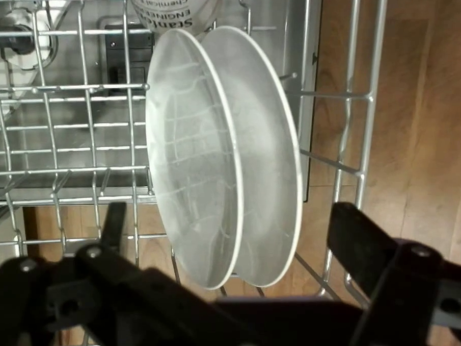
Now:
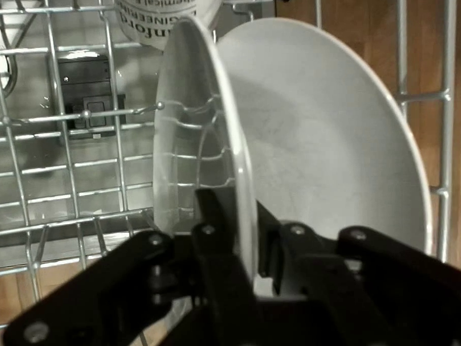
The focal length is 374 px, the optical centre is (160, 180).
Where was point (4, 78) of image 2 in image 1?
[46, 51]
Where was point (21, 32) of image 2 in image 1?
[62, 13]
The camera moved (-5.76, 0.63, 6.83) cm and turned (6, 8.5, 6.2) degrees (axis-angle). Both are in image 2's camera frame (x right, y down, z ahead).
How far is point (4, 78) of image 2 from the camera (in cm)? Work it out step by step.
Match in image 1: (46, 51)
Lens distortion: small
Without the rotation = (46, 51) rotated by (-6, -8.5, -6.2) degrees = (-25, 103)
Disparity in x = -25 − 4 = -29 px
Pixels from centre = -25 − 160 = -185 px
Depth = (focal length × move right − pixels from centre × move ahead) / disparity = (374 × (-5.76) − (-185) × 6.83) / (-29) = (-2154.24 − (-1263.55)) / (-29) = -890.69 / (-29) = 30.7 cm
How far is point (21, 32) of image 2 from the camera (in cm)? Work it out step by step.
Match in image 1: (62, 13)
Lens distortion: small
Without the rotation = (62, 13) rotated by (-6, -8.5, -6.2) degrees = (-11, 65)
Disparity in y = 65 − 32 = 33 px
Pixels from centre = 65 − 180 = -115 px
Depth = (focal length × move down − pixels from centre × move ahead) / disparity = (374 × 0.63 − (-115) × 6.83) / 33 = (235.62 − (-785.45)) / 33 = 1021.07 / 33 = 30.9 cm
